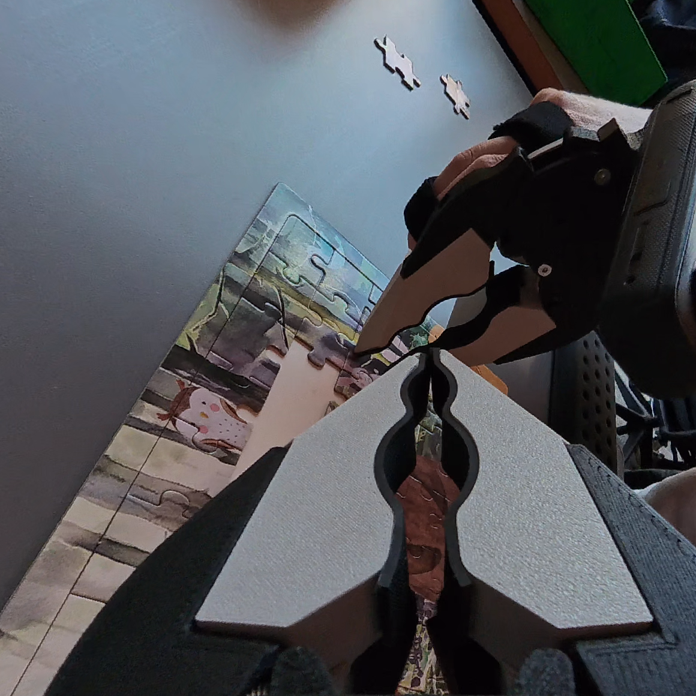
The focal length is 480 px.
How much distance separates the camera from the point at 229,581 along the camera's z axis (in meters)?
0.07

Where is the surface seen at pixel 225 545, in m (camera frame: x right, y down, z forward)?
(-0.019, 0.032, 0.078)

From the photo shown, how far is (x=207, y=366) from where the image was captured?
222mm

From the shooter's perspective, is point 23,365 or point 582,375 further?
point 582,375

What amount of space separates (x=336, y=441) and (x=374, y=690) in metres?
0.17

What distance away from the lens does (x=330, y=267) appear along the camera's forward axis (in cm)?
29.1

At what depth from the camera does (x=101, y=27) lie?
0.26 meters

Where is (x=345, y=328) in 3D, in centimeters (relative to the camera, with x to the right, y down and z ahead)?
(0.1, -1.0, 28.0)

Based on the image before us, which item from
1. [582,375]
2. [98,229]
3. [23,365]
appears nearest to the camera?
[23,365]

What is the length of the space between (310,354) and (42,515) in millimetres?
129

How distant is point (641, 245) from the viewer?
12.8 cm

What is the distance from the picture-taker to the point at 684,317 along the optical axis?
4.44 inches

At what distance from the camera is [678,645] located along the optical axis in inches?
2.03

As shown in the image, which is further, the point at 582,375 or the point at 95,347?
the point at 582,375

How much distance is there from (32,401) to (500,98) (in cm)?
56.4

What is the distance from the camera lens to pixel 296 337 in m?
0.26

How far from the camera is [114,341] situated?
0.20m

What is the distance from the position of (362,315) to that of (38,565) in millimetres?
189

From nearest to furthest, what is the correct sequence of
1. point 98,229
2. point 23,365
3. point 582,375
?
point 23,365
point 98,229
point 582,375

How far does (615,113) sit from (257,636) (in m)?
0.26

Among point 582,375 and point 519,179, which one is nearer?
point 519,179

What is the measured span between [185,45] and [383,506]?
284 mm

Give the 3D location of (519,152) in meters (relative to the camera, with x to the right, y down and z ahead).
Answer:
(0.064, -0.072, 0.179)
